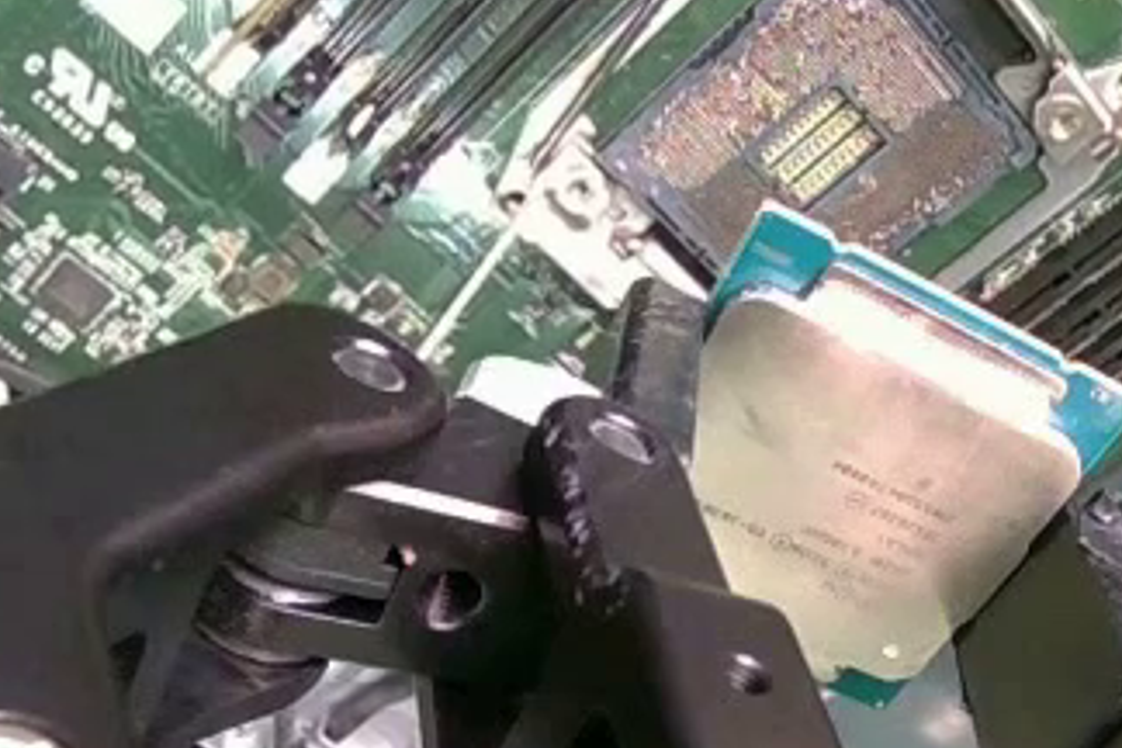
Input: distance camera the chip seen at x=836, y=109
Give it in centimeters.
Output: 23.5 cm.
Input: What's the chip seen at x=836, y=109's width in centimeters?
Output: 5.7 cm.
